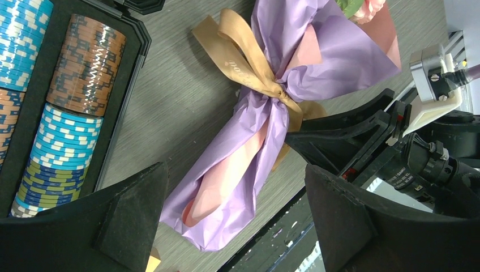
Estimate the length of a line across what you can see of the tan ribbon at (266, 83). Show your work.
True span ≈ 16.4 cm
Endpoints: (207, 17), (301, 122)
Apparent span = √((301 - 207)² + (122 - 17)²) = 141 px
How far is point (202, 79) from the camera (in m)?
0.290
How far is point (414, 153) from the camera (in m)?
0.238
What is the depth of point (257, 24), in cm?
27.3
